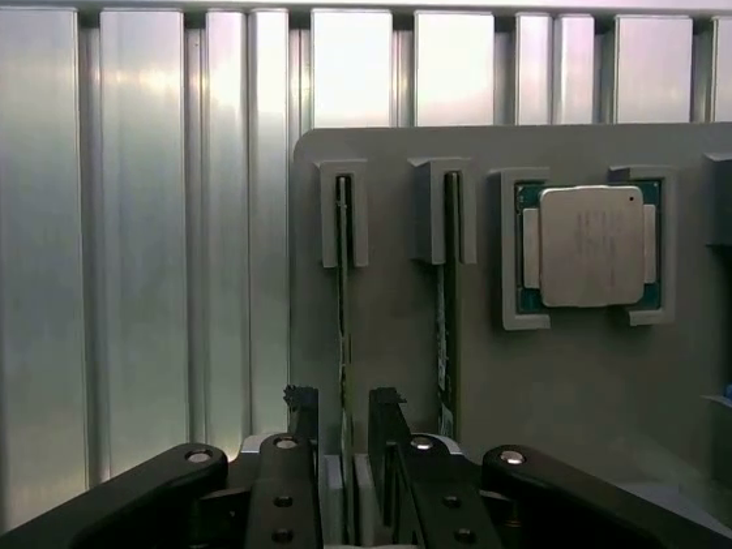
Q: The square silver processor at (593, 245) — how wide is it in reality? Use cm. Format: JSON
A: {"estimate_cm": 3.8}
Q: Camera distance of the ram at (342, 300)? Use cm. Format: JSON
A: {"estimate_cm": 17.9}
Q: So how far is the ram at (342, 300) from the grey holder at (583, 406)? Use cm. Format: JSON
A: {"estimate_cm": 10.6}
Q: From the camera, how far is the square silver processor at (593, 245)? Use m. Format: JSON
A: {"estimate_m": 0.181}
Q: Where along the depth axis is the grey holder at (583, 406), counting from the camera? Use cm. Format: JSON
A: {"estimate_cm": 19.8}
